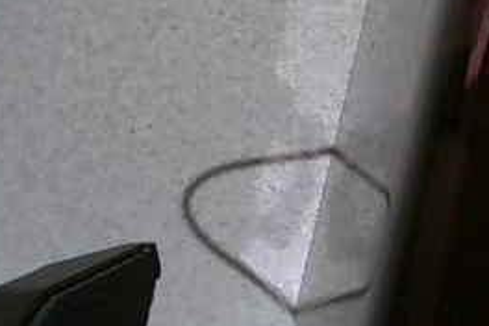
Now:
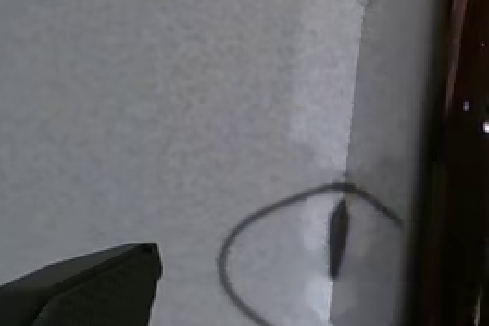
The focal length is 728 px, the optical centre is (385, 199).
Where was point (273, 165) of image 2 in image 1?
[248, 118]
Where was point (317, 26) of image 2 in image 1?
out of view
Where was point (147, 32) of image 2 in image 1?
out of view
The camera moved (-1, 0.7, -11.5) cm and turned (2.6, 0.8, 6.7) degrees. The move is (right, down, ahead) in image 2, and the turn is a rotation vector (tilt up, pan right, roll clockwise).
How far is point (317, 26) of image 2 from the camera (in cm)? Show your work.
In image 1: out of view, so can't triangulate
Estimated depth ≈ 61.2 cm
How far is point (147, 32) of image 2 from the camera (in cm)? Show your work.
In image 1: out of view, so can't triangulate
Estimated depth ≈ 61.8 cm
